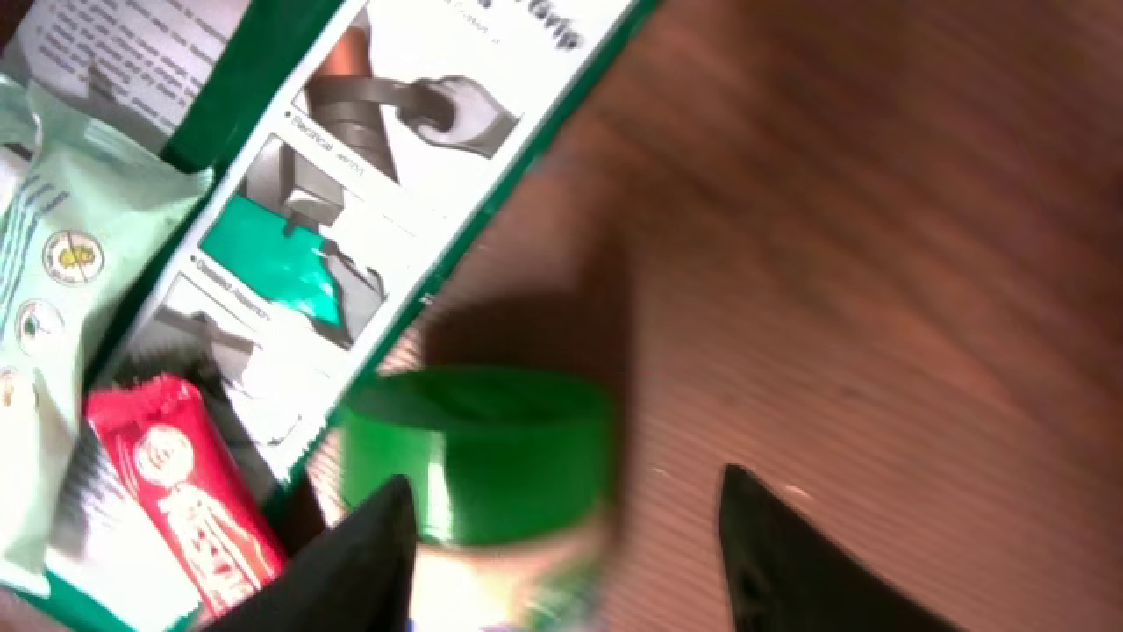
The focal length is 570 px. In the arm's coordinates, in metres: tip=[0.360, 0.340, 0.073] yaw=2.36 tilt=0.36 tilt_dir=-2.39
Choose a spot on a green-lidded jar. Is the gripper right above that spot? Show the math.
Green-lidded jar: at (474, 453)
Spot straight below the gripper: (553, 407)
Offset right in the picture ≈ -0.017 m
Offset up in the picture ≈ 0.003 m
Picture right, in the arm's axes = (cos(yaw), sin(yaw)) = (cos(2.36), sin(2.36)) = (-0.710, 0.704)
Picture up, in the arm's axes = (-sin(yaw), cos(yaw)) = (-0.704, -0.710)
Move = offset right × picture right + offset up × picture up = -0.017 × (-0.710, 0.704) + 0.003 × (-0.704, -0.710) = (0.010, -0.014) m
Target = tip + move = (0.360, 0.340) + (0.010, -0.014) = (0.370, 0.326) m
Length of the move = √(0.010² + (-0.014)²) = 0.017 m
Lined up (within 0.02 m)? 0.017 < 0.02, so yes
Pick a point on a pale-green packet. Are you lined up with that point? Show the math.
Pale-green packet: at (102, 199)
Spot straight below the gripper: (553, 407)
Offset right in the picture ≈ -0.111 m
Offset up in the picture ≈ 0.059 m
Picture right, in the arm's axes = (cos(yaw), sin(yaw)) = (cos(2.36), sin(2.36)) = (-0.710, 0.704)
Picture up, in the arm's axes = (-sin(yaw), cos(yaw)) = (-0.704, -0.710)
Move = offset right × picture right + offset up × picture up = -0.111 × (-0.710, 0.704) + 0.059 × (-0.704, -0.710) = (0.037, -0.120) m
Target = tip + move = (0.360, 0.340) + (0.037, -0.120) = (0.397, 0.220) m
Length of the move = √(0.037² + (-0.120)²) = 0.126 m
Lined up (within 0.02 m)? 0.126 ≥ 0.02, so no
